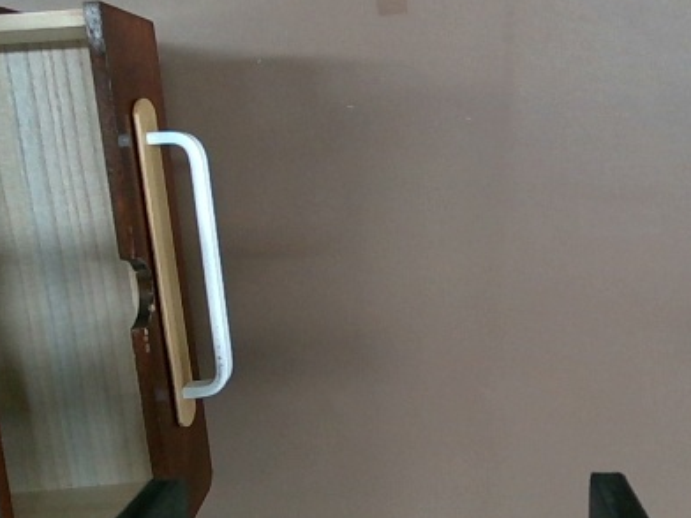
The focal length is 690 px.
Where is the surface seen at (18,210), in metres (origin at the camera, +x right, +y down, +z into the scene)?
(-0.194, -0.030, 0.436)

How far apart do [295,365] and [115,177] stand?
0.860ft

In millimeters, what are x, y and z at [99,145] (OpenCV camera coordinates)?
(-145, -68, 427)

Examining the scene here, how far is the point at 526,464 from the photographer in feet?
1.983

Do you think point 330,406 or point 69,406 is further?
point 330,406

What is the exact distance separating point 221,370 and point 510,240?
10.13 inches

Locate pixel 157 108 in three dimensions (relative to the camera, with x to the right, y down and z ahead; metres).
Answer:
(-0.126, -0.103, 0.480)

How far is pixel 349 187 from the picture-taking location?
1.864 feet

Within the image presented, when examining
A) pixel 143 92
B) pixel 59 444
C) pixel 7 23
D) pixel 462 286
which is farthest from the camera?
pixel 462 286

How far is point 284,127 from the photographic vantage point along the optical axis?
564mm

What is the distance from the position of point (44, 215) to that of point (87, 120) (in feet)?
0.211

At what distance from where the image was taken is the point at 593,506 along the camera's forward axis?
5.54 inches

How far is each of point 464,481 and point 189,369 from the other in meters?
0.287

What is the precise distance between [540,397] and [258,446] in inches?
10.01

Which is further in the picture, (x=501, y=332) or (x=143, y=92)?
(x=501, y=332)

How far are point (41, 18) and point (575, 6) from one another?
14.71 inches

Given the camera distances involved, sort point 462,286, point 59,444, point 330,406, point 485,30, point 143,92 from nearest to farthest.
point 143,92, point 59,444, point 485,30, point 462,286, point 330,406

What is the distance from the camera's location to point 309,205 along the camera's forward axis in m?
0.575

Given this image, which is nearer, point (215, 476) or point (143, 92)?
point (143, 92)

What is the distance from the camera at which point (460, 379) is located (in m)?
0.594

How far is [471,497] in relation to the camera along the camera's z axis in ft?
2.026

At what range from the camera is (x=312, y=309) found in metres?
0.595

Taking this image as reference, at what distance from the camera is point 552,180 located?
547 millimetres
